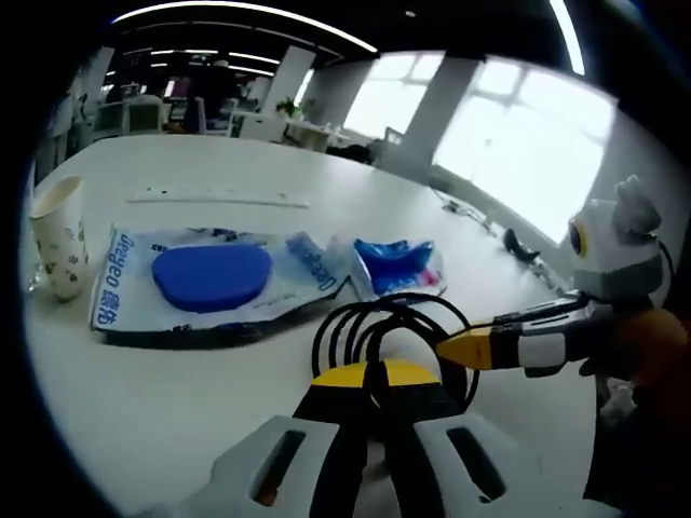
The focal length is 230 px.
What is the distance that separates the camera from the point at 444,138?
2306mm

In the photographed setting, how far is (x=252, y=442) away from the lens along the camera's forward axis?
0.044 meters

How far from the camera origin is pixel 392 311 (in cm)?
17.4

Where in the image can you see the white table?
(194, 398)

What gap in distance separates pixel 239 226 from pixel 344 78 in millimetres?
5310

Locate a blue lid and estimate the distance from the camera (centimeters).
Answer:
(211, 275), 14.5 centimeters

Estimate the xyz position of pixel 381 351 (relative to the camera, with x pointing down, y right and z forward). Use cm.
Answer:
(6.9, 1.0, 17.5)

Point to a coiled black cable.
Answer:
(379,322)

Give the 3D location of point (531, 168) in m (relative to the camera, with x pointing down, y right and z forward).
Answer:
(-0.906, 1.529, 1.622)

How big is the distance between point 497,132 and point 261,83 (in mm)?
5005

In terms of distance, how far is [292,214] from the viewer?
30.8 centimetres

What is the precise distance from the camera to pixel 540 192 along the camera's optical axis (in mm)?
1595

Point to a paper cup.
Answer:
(59, 237)

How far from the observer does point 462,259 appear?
0.447 metres

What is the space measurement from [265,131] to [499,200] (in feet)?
9.113

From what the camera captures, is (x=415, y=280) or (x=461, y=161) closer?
(x=415, y=280)

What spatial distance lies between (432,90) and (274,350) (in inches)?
131.28

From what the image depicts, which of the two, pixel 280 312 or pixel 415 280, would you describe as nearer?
pixel 280 312

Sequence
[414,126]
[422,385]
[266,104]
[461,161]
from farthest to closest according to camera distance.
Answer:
[266,104] > [414,126] > [461,161] > [422,385]

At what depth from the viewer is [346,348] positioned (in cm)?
15.4

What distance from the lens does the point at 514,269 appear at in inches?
23.88

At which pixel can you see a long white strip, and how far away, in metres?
(216, 198), 0.261 metres
